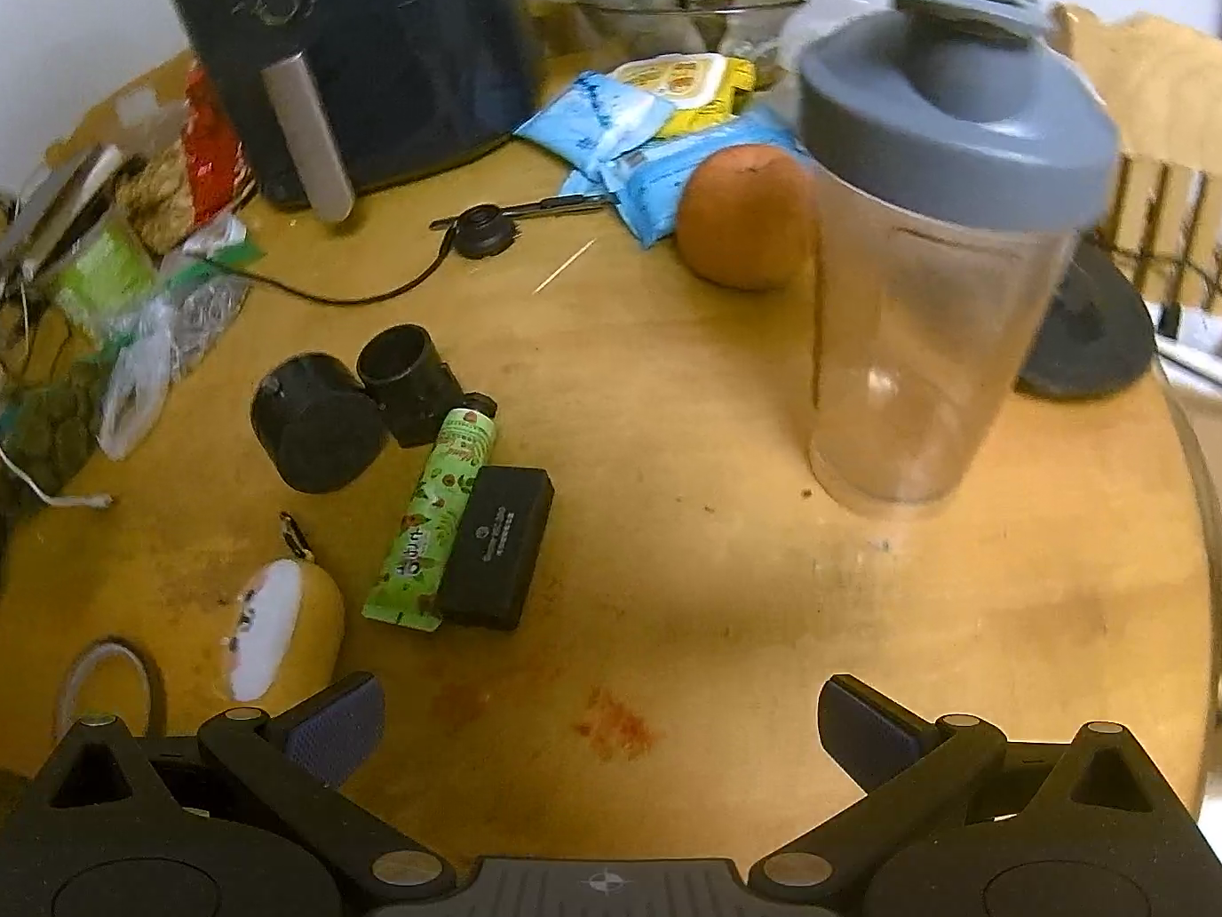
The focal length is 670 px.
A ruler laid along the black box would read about 7.0 cm.
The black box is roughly 3.5 cm across.
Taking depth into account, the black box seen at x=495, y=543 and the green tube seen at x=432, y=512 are 3.3 cm apart.
